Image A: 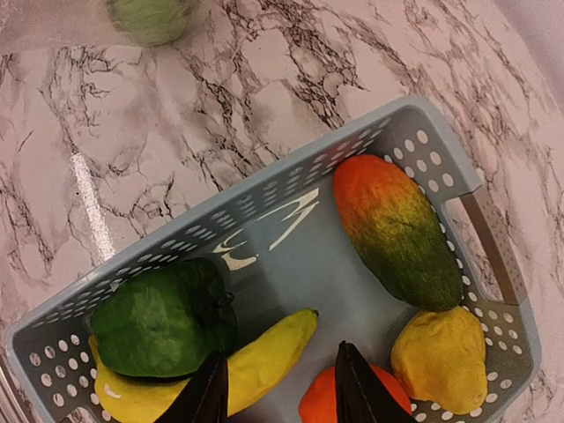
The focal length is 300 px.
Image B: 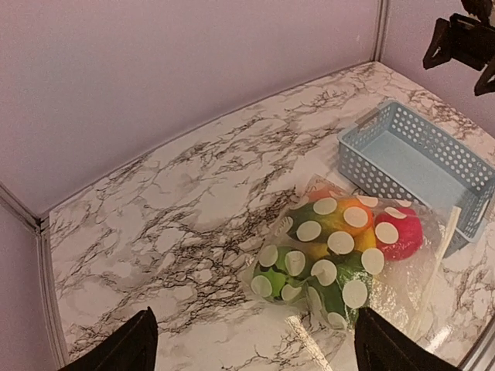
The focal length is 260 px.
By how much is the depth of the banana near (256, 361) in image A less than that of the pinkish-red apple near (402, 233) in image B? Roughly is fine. 12 centimeters.
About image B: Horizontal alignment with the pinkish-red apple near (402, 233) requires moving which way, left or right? Right.
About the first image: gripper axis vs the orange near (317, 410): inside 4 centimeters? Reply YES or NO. NO.
